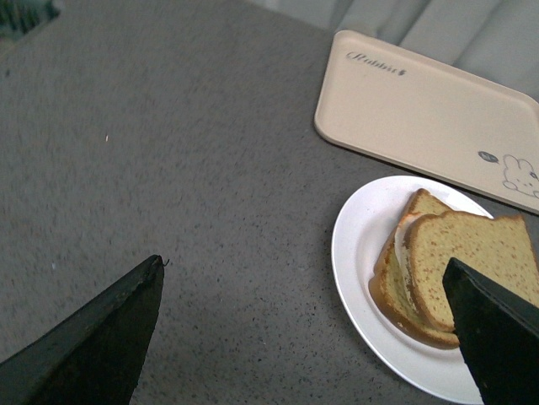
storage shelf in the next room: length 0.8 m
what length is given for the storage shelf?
0.8 m
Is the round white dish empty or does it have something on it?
It has a sandwich on it.
How far does the hand have to reach forward to get level with the plate seen at 358,252?
18.8 cm
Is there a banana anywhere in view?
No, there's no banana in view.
Horizontally speaking, is the plate seen at 358,252 right of the tool tip? Return a boolean.
true
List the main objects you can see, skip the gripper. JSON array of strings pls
["sandwich", "white plate", "beige tray with rabbit drawing", "dark gray speckled surface"]
